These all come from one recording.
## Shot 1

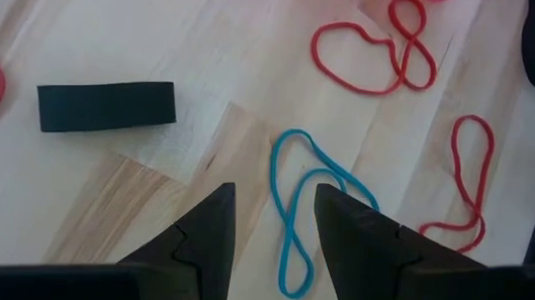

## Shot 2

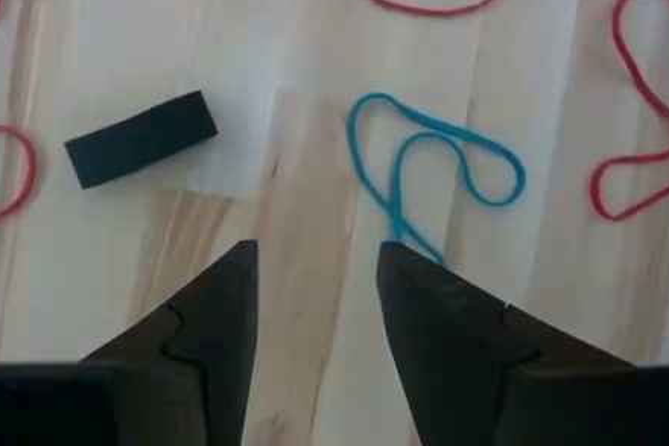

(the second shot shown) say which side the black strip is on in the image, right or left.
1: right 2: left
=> 2
